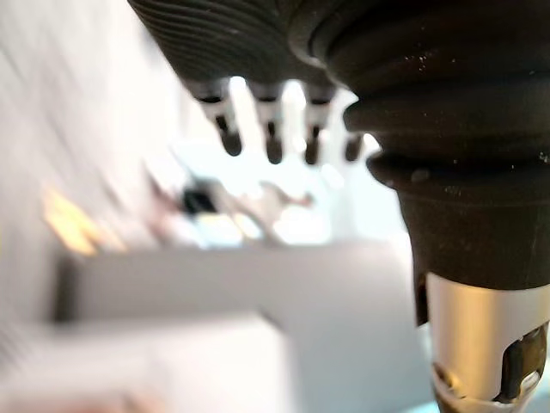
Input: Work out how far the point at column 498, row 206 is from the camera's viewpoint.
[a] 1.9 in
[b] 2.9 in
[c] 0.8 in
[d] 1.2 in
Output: [a] 1.9 in
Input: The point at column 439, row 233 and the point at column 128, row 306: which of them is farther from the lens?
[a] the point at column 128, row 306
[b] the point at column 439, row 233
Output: [a] the point at column 128, row 306
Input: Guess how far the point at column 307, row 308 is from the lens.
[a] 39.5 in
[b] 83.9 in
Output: [a] 39.5 in
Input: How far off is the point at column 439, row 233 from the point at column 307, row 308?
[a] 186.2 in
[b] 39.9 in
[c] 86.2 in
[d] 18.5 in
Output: [b] 39.9 in
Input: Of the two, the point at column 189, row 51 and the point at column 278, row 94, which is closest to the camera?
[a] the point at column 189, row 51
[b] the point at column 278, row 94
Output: [a] the point at column 189, row 51
